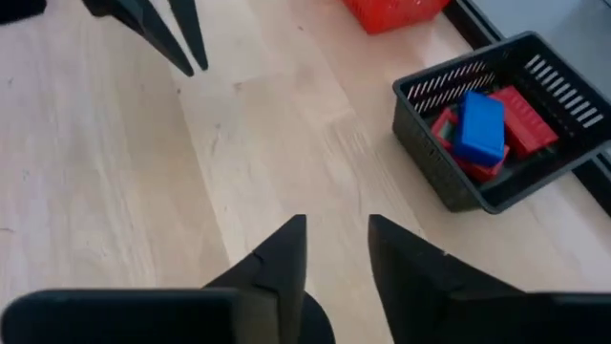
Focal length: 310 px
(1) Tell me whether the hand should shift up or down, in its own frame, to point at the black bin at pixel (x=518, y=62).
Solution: up
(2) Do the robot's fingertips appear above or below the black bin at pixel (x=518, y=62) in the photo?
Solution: below
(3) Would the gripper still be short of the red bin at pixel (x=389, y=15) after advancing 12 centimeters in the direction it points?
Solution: yes
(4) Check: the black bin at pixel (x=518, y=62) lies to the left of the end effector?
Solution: no
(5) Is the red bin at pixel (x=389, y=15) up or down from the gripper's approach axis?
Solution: up
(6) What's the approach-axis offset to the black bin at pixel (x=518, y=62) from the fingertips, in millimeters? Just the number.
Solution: 200
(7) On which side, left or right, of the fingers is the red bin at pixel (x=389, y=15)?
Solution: right
